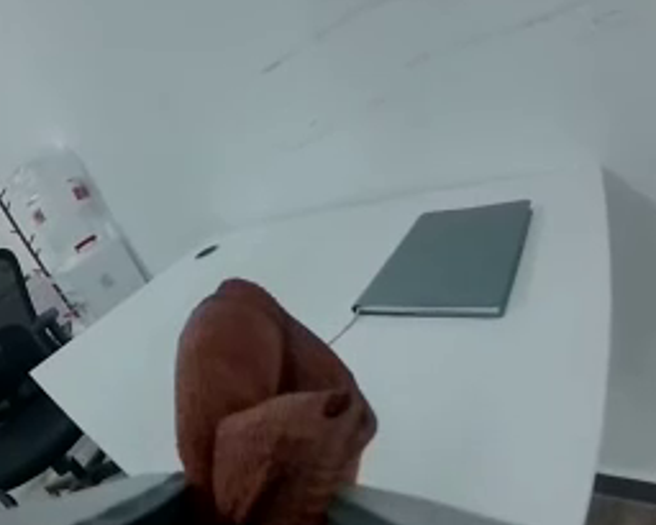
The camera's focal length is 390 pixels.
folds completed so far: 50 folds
Input: From the camera's point of view, which is nearer: point (6, 400) or point (275, 242)?
Output: point (275, 242)
Input: In this image, is point (336, 193) over 37 centimeters away from the camera?
Output: yes
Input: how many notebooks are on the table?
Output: just one
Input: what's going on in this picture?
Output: a reddish-brown crumpled cloth is in front of the camera at a white table with a grey notebook on it, and there's a black office chair off to the left.
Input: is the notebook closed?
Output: yes, the notebook is closed.
Input: Please compare point (106, 224) and point (575, 185) and say which is nearer to the camera.
Output: point (575, 185)
Input: Could you estimate how far the notebook seen at (452, 262) is from the camera? Measure in centimeters.
Output: 42.9 centimeters
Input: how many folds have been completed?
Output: 50 folds
